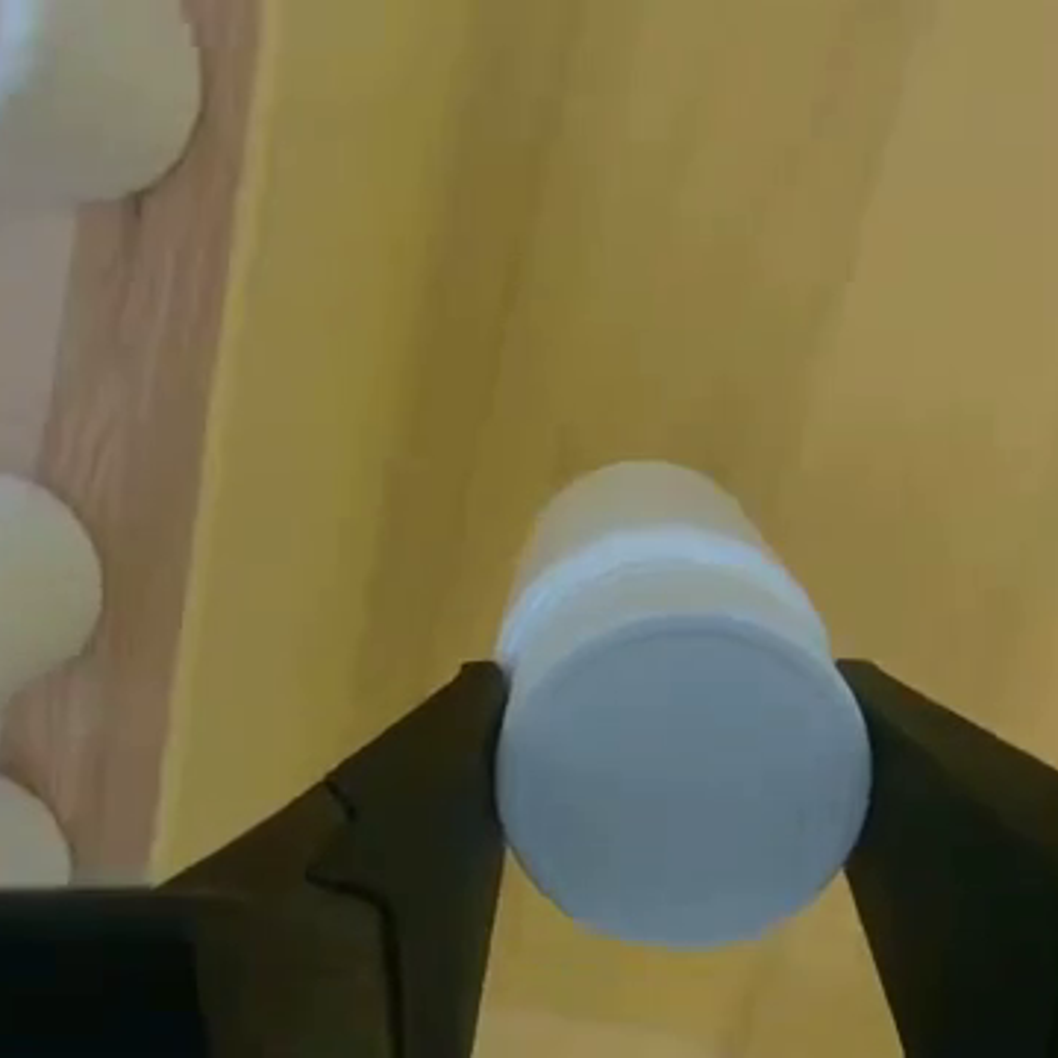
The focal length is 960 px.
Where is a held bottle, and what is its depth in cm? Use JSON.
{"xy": [680, 721], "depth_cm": 8.9}
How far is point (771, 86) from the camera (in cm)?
15.7
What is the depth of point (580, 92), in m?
0.16
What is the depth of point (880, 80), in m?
0.16
